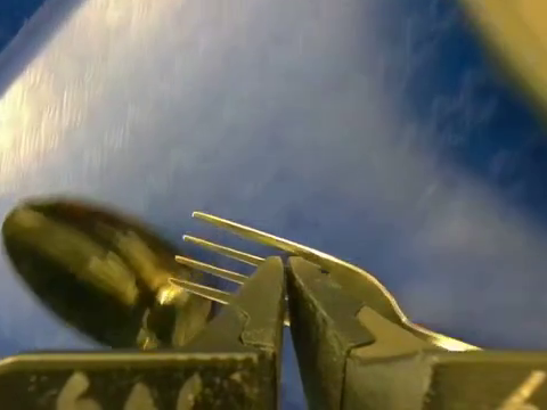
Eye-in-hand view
farther from viewpoint pixel (193, 232) vs pixel (194, 391):
Pixel (193, 232)
pixel (266, 214) depth:
130 mm
distance from pixel (193, 232) to pixel (196, 325):
33 mm
Euclidean distance pixel (266, 214) to pixel (146, 39):
84 mm
pixel (146, 39) depth value:
142 mm
camera range to pixel (196, 325):
124 mm
sensor-to-pixel (276, 70) distance:
135 mm
